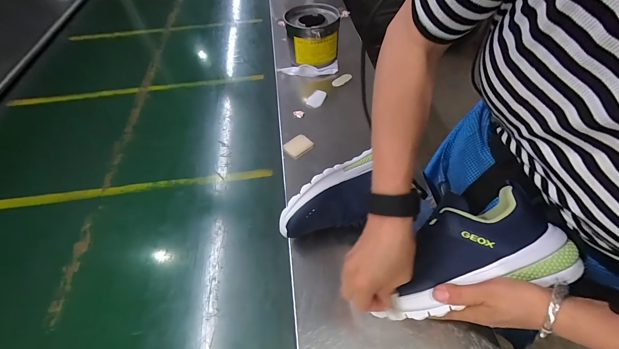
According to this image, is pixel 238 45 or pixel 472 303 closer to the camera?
pixel 472 303

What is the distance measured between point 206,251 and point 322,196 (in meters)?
0.236

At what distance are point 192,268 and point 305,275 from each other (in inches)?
7.72

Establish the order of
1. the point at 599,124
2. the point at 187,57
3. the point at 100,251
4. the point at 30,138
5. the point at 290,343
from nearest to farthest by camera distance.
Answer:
the point at 599,124
the point at 290,343
the point at 100,251
the point at 30,138
the point at 187,57

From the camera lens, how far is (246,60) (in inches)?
34.46

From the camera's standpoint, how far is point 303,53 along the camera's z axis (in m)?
0.726

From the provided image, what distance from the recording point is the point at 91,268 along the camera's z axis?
475mm

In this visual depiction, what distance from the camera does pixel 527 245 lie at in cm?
29.4

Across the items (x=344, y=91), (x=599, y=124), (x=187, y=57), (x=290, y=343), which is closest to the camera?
(x=599, y=124)

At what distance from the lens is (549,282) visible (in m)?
0.278

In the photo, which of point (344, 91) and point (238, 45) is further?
point (238, 45)

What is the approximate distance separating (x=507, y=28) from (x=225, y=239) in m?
0.476

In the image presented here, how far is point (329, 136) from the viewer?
24.00 inches

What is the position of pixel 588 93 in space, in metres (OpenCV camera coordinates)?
(0.182, -0.053, 0.181)

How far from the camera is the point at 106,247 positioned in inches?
19.70

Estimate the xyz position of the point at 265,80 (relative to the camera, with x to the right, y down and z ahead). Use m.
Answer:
(-0.133, -0.283, 0.833)

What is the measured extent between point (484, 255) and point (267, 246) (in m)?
0.330

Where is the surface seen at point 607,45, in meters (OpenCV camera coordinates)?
(0.179, -0.078, 0.167)

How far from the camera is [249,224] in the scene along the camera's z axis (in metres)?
0.524

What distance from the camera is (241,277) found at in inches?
17.74

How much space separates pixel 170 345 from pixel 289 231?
237 mm
